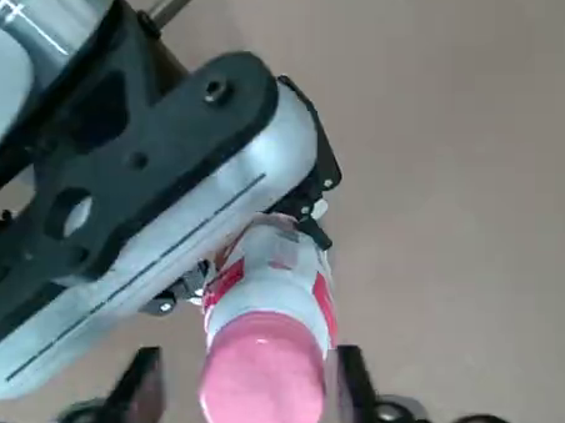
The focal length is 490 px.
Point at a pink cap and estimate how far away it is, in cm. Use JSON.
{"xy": [261, 389], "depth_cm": 14.3}
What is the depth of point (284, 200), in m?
0.242
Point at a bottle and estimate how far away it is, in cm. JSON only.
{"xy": [268, 306], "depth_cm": 16.6}
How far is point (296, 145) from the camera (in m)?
0.117
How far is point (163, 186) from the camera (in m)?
0.106
